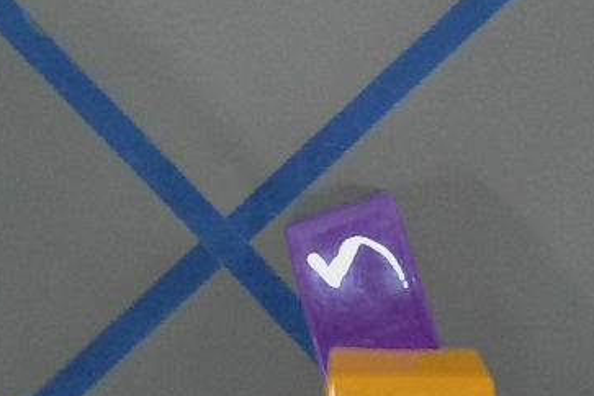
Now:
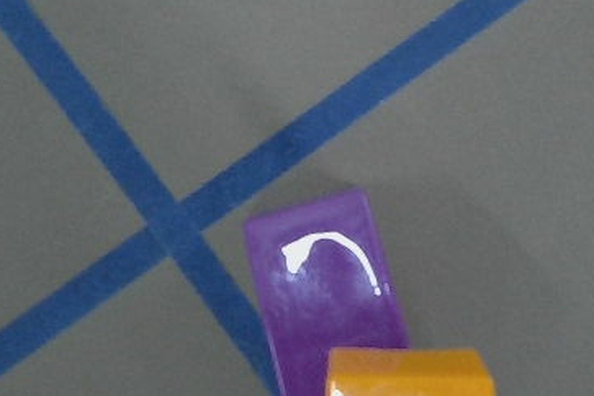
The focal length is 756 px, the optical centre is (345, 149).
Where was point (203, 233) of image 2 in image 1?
[251, 242]
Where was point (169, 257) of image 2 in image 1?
[223, 267]
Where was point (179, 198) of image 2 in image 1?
[225, 214]
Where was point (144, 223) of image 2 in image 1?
[197, 239]
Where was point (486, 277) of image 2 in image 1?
[511, 250]
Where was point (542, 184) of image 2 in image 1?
[551, 160]
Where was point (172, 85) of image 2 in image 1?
[206, 113]
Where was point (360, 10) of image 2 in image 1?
[367, 24]
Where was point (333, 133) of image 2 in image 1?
[355, 138]
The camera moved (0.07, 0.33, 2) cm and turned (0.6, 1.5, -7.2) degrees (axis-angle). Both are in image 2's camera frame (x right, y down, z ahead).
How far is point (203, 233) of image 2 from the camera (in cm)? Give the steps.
Match in image 1: (251, 242)
Lens distortion: small
Without the rotation = (251, 242) rotated by (-0.6, -1.5, 7.2) degrees = (219, 237)
Disparity in x = 219 - 203 = 16 px
Pixels from centre = 219 - 345 = -126 px
Depth = (focal length · move right - pixels from centre · move ahead) / disparity = (756 · 0.07 - (-126) · 2) / 16 = (52.92 - (-252)) / 16 = 304.92 / 16 = 19.1 cm
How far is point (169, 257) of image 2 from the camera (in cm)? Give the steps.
Match in image 1: (223, 267)
Lens distortion: small
Without the rotation = (223, 267) rotated by (-0.6, -1.5, 7.2) degrees = (188, 258)
Disparity in x = 188 - 169 = 19 px
Pixels from centre = 188 - 345 = -157 px
Depth = (focal length · move right - pixels from centre · move ahead) / disparity = (756 · 0.07 - (-157) · 2) / 19 = (52.92 - (-314)) / 19 = 366.92 / 19 = 19.3 cm
